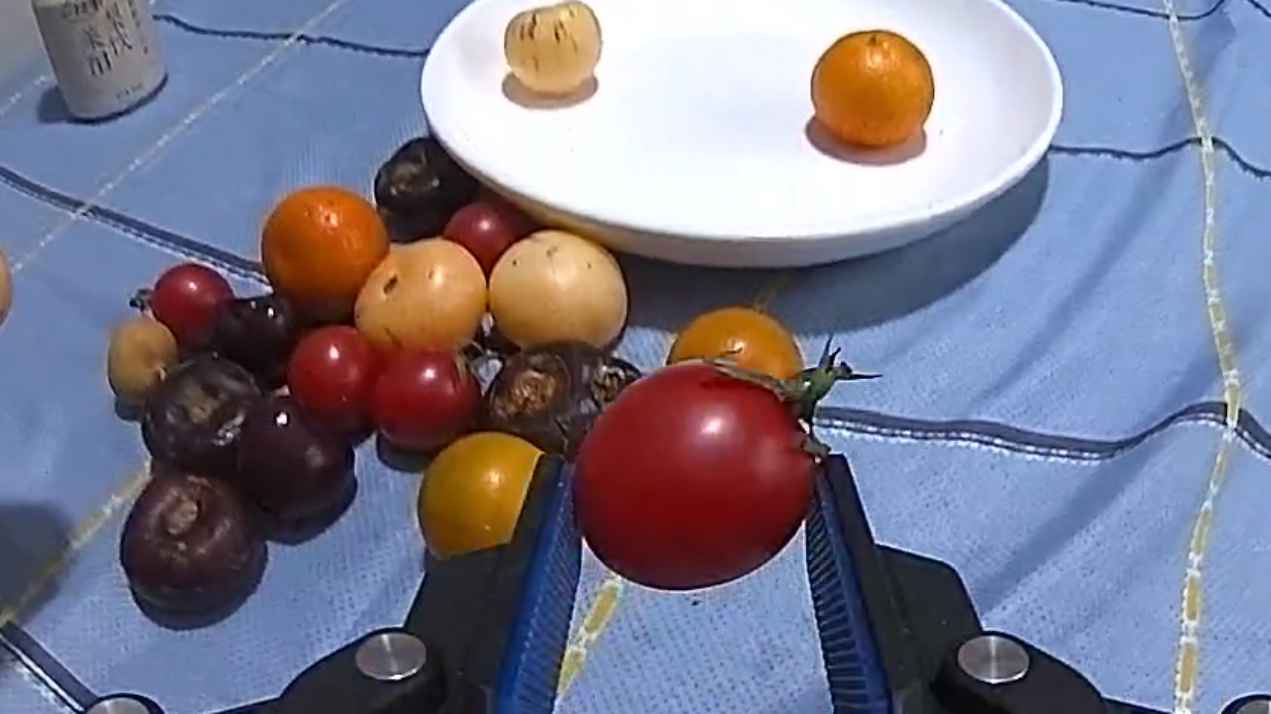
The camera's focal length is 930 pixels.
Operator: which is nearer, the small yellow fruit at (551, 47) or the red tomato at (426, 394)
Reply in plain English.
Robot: Between the small yellow fruit at (551, 47) and the red tomato at (426, 394), the one closer to the camera is the red tomato.
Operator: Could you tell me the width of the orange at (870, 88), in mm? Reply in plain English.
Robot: The orange at (870, 88) has a width of 46 mm.
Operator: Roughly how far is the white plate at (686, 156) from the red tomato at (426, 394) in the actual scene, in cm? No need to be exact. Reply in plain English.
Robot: Going straight from the white plate at (686, 156) to the red tomato at (426, 394) covers 15 cm.
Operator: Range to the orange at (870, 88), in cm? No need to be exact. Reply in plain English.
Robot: From the lens, the orange at (870, 88) is about 34 cm away.
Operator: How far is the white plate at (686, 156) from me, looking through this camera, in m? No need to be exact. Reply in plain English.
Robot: From the lens, the white plate at (686, 156) is about 0.36 m away.
